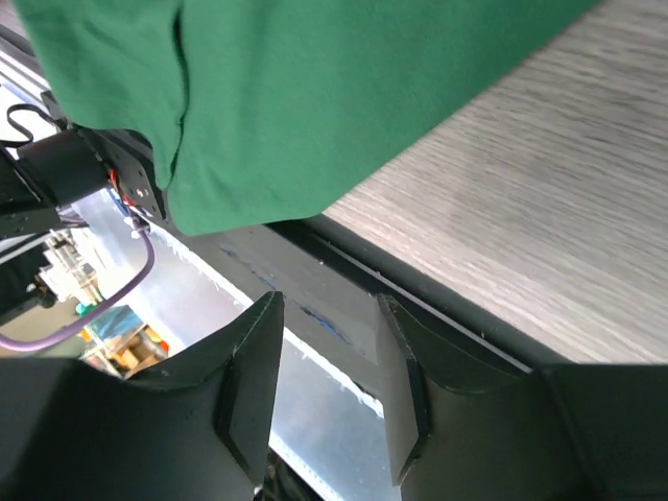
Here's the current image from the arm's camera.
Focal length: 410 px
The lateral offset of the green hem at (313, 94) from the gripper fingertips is 0.7 centimeters left.
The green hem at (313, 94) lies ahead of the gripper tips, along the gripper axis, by 7.3 centimeters.
